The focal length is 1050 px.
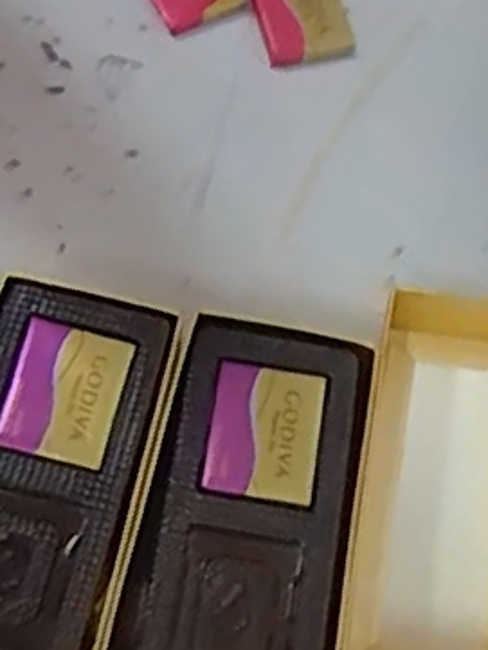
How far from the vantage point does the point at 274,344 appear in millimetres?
312

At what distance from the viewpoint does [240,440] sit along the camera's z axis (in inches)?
11.79

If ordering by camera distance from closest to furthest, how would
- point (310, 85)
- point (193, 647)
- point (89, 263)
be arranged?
1. point (193, 647)
2. point (89, 263)
3. point (310, 85)

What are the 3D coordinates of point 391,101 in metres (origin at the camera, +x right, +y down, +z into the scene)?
(0.054, -0.082, 0.389)

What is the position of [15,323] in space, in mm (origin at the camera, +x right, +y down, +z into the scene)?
(-67, 0, 307)

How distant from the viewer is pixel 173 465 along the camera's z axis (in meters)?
0.295

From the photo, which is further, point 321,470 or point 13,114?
point 13,114

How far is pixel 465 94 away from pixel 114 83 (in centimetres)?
12.9

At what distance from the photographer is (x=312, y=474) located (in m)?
0.297

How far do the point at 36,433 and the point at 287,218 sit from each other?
120 mm

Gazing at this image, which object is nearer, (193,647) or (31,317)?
(193,647)

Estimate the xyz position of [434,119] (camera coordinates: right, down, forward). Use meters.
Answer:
(0.070, -0.075, 0.387)

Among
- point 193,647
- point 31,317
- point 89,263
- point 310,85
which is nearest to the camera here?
point 193,647

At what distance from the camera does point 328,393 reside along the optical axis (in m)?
0.308

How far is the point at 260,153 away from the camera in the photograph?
371 mm

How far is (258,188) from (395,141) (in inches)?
2.20

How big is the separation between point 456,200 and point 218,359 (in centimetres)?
11.7

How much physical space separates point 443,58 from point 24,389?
0.207 metres

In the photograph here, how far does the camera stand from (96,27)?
0.384 meters

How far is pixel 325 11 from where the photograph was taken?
390mm

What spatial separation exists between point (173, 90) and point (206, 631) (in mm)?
192

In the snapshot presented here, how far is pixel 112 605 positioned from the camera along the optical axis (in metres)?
0.281

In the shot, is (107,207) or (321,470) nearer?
(321,470)
